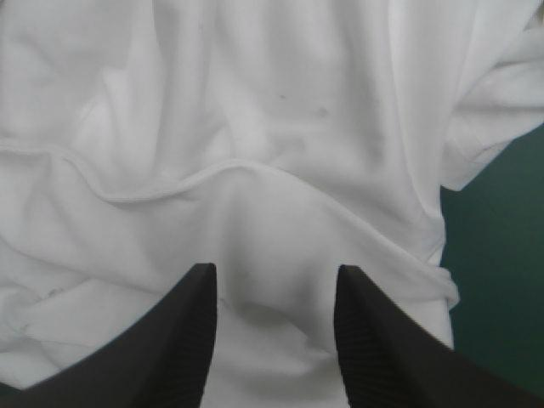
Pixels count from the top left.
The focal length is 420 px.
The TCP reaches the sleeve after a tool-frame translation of 8 cm right, 5 cm up and 5 cm forward.
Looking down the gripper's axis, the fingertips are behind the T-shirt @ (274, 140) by 6 cm.
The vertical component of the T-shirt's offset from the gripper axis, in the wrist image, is 3 cm up.
